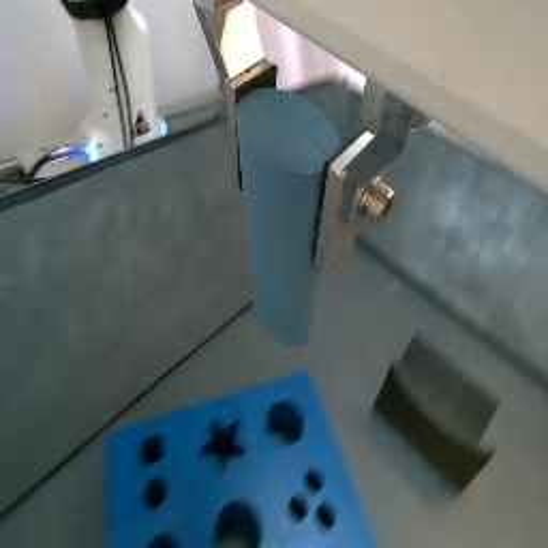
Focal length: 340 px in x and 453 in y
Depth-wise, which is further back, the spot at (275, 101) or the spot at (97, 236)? spot at (97, 236)
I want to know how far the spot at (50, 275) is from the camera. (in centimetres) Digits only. 36.6
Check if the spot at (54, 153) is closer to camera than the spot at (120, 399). No
